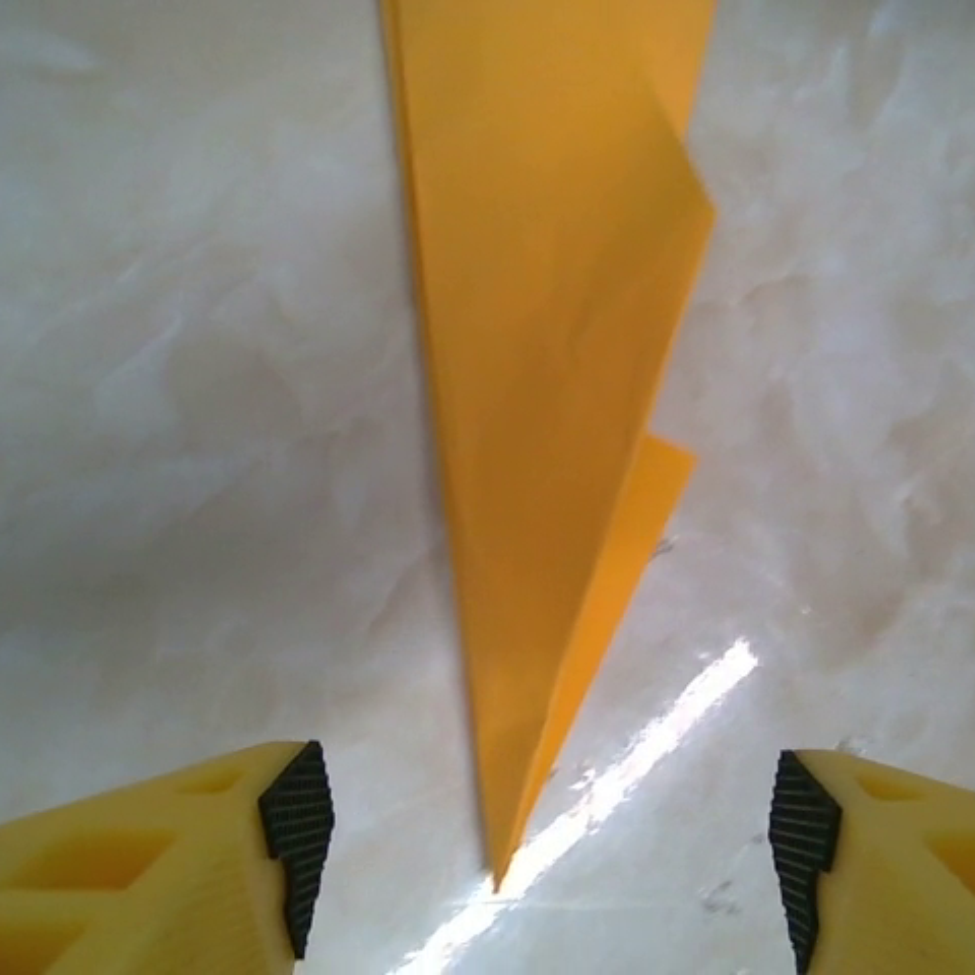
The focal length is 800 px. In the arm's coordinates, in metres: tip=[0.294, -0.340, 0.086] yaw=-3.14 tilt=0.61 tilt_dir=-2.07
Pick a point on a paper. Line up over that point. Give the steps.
Paper: at (561, 212)
Going straight down, the gripper lands at: (438, 689)
Offset right in the image ≈ 0.024 m
Offset up in the image ≈ 0.100 m
Image right, in the arm's axes = (cos(yaw), sin(yaw)) = (cos(-3.14), sin(-3.14)) = (-1.000, -0.002)
Image up, in the arm's axes = (-sin(yaw), cos(yaw)) = (0.002, -1.000)
Move = offset right · image right + offset up · image up = 0.024 · (-1.000, -0.002) + 0.100 · (0.002, -1.000) = (-0.024, -0.100) m
New position = tip + move = (0.294, -0.340) + (-0.024, -0.100) = (0.270, -0.440) m
Distance to move = √((-0.024)² + (-0.100)²) = 0.103 m
Already lined up (within 0.02 m)? 0.103 ≥ 0.02, so no
